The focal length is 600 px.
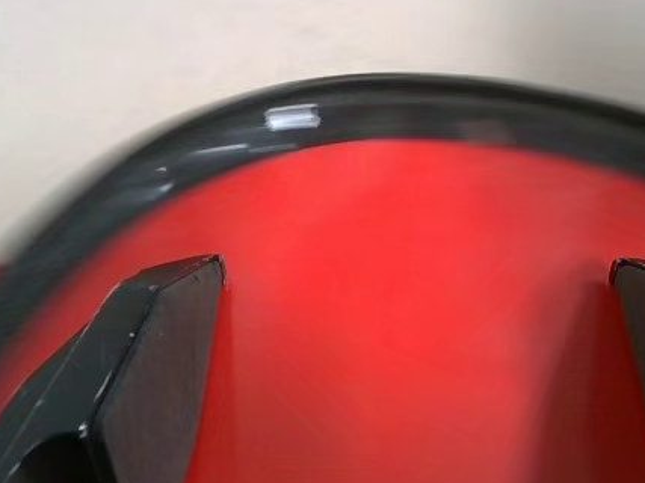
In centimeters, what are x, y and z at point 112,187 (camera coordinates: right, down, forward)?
(-4.1, -1.1, 12.3)

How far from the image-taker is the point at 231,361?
102 millimetres

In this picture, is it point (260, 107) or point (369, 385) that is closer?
point (369, 385)

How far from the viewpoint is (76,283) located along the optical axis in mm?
105

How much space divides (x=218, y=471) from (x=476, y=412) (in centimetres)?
4.1

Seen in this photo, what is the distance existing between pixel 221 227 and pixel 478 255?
4.7 cm

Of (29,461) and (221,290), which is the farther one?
(221,290)

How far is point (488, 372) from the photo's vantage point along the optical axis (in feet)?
0.321

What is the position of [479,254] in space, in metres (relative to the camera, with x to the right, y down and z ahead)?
(0.029, 0.002, 0.107)

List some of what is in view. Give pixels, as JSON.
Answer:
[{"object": "red fabric", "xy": [402, 227]}]

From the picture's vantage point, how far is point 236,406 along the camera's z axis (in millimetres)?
98

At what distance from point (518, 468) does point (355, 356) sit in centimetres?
3.1

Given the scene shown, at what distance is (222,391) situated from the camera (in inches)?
3.93

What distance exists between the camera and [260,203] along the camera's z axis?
114 millimetres

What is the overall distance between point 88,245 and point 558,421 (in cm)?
8.5

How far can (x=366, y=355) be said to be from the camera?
0.325 feet

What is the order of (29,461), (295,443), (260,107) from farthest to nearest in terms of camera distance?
(260,107) > (295,443) > (29,461)

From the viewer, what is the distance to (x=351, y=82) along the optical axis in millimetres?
138
